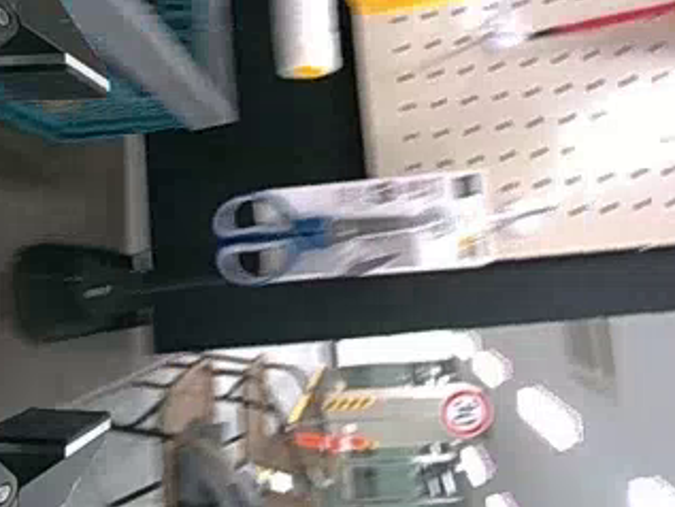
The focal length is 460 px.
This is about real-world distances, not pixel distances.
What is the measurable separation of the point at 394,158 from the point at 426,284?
0.173 metres

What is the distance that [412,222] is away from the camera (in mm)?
465

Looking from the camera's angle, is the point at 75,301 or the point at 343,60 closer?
the point at 75,301

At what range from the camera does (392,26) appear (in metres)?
0.578

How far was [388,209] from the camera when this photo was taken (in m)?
0.466

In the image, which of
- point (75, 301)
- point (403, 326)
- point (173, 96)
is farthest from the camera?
point (403, 326)

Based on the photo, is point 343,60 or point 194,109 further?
point 343,60

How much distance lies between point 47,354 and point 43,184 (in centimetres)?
17.3

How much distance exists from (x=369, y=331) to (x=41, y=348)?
1.251ft

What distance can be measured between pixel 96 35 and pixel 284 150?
0.386 m

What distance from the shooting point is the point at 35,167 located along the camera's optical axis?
45.7cm

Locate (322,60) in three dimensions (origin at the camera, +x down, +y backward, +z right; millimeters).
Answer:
(-209, -498, -16)

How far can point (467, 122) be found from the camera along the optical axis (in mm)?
572

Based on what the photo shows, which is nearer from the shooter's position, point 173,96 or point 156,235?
point 173,96

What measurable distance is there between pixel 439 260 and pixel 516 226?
0.153 m

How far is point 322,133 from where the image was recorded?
64.3 centimetres

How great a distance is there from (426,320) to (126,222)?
425 millimetres

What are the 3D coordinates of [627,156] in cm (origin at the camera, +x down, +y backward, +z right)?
(-11.7, -56.1, 34.9)

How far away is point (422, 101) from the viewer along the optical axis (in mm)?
576

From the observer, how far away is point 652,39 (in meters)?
0.562

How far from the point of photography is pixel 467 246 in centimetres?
46.4

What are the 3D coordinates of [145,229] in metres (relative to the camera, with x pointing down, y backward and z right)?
(-0.035, -0.657, -0.276)

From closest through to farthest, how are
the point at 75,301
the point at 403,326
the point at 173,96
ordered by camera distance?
1. the point at 173,96
2. the point at 75,301
3. the point at 403,326
